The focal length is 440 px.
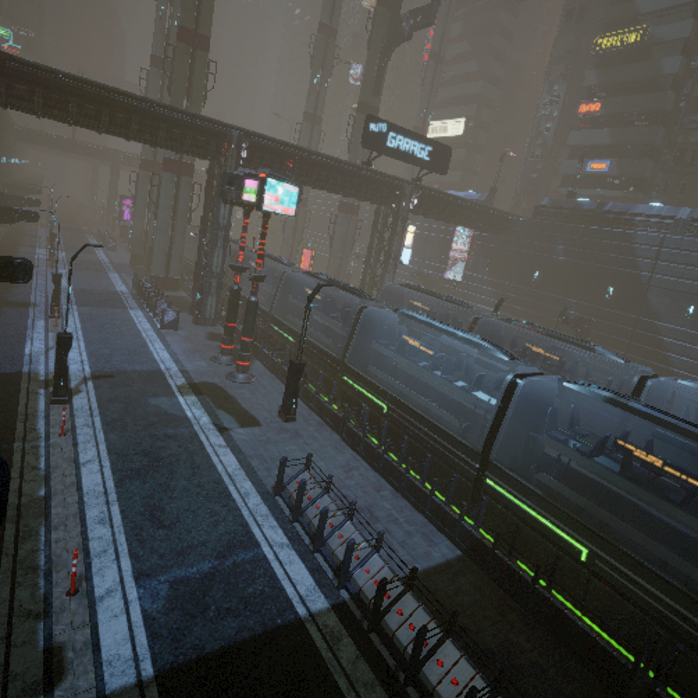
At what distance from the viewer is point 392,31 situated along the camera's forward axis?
121ft

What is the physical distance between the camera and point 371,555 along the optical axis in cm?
1072

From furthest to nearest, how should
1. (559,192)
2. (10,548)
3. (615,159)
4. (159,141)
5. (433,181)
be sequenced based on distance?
1. (433,181)
2. (559,192)
3. (615,159)
4. (159,141)
5. (10,548)

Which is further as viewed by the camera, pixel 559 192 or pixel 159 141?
pixel 559 192

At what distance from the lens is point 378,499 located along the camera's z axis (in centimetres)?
1419

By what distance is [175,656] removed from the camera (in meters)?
8.45

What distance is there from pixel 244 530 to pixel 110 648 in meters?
3.79

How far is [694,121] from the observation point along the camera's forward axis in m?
38.8

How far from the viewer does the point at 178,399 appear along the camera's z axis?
59.6 feet

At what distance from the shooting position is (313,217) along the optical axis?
2825 inches

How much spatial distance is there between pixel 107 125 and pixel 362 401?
18921 millimetres

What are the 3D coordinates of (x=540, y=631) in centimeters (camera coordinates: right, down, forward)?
(438, 640, 1045)

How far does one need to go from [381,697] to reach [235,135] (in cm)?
2670

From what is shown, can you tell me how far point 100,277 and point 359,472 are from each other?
1212 inches

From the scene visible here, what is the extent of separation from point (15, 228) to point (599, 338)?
6188 centimetres

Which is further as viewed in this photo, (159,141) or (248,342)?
(159,141)

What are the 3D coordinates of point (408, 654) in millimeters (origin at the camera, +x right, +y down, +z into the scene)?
(1161, 5852, 8980)

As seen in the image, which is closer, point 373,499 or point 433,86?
point 373,499

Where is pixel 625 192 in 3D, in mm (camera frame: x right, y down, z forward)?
(26674, -15186, 41015)

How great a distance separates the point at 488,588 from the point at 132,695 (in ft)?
26.0

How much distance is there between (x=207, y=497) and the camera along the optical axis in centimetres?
1280

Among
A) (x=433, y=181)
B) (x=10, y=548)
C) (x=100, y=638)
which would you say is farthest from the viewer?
(x=433, y=181)

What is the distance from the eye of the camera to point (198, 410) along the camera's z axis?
1756cm
